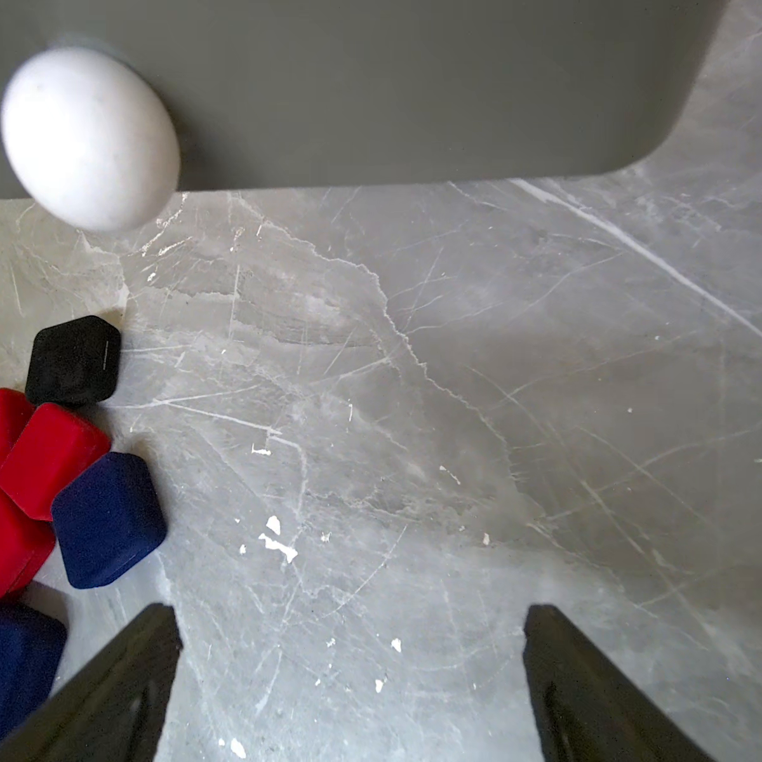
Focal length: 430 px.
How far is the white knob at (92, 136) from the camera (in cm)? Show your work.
Real size ≈ 2.7 cm
Edge pixels: (35, 199), (143, 81)
Size in the image = √((143 − 35)² + (199 − 81)²) = 160 px
Distance from the camera = focal length × real size / size in the image = 430 × 2.7 / 160 = 7.3 cm
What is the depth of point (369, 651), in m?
0.20
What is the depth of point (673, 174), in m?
0.22
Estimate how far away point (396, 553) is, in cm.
20.7
